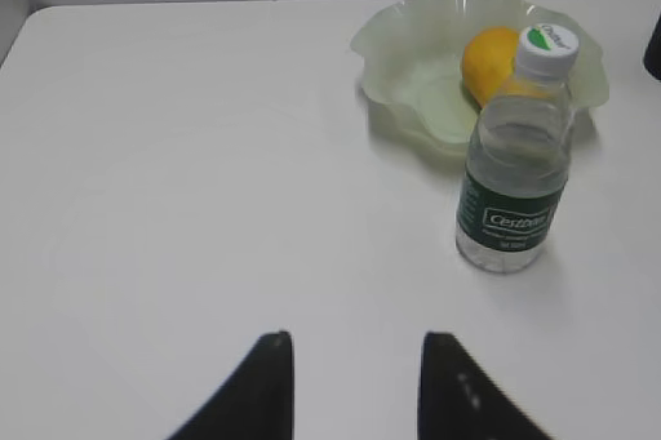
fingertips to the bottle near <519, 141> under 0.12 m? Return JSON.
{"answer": false}
